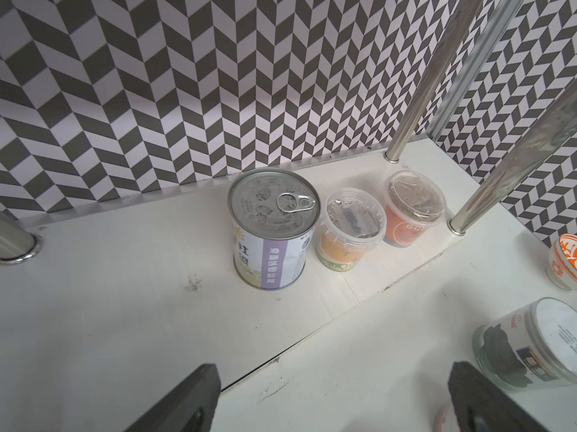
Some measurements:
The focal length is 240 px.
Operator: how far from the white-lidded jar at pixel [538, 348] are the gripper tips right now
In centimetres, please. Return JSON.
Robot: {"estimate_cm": 29.2}
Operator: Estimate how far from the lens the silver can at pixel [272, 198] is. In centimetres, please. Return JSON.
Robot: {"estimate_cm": 20.0}
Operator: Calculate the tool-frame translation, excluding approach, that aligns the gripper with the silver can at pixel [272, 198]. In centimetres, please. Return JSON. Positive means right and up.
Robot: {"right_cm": -4.2, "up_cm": 2.0}
